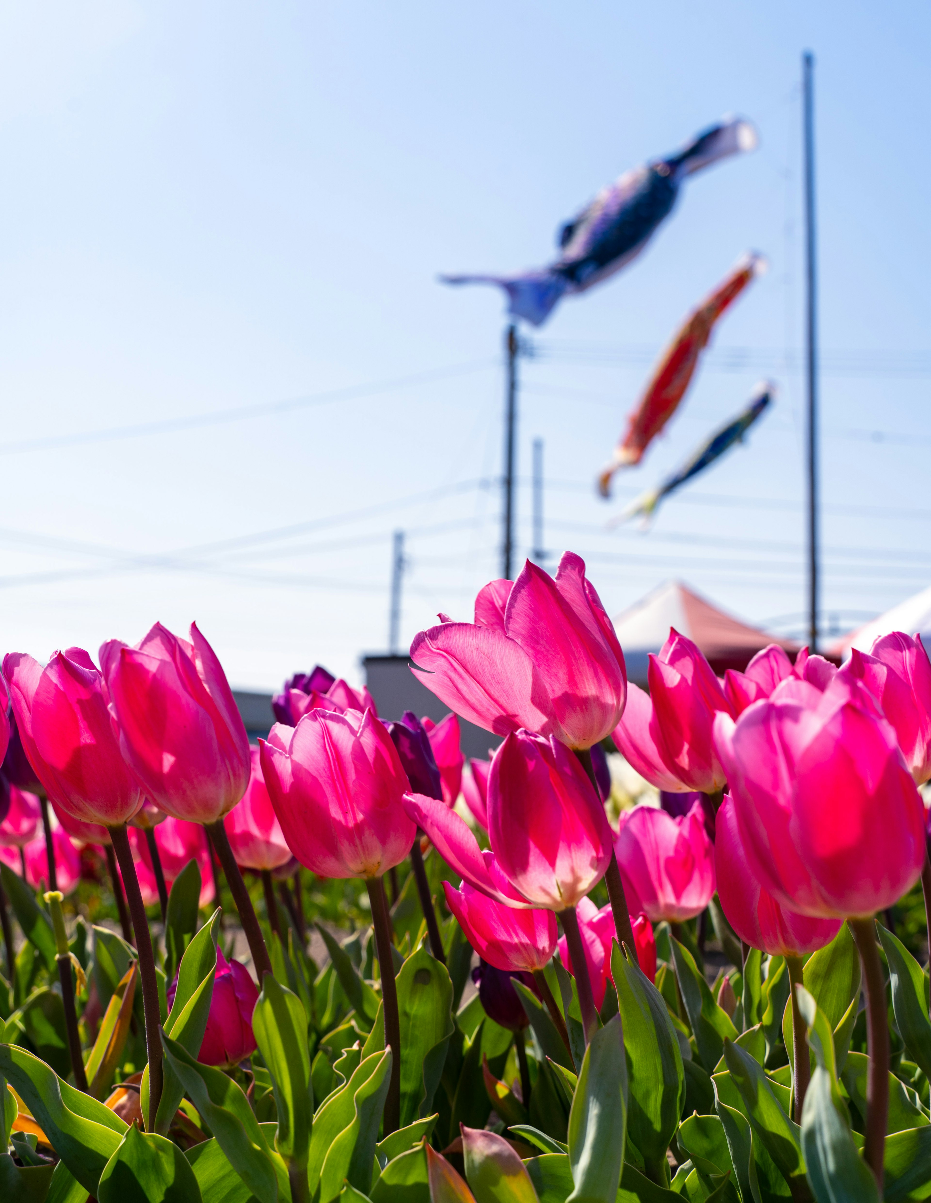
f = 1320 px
1. Does the pink tulip at (823, 799) stretch wider than 0.07m?
no
2. Please compare the pink tulip at (823, 799) and the green tulip leaf at (648, 1060) and say which is nearer to the camera.
pink tulip
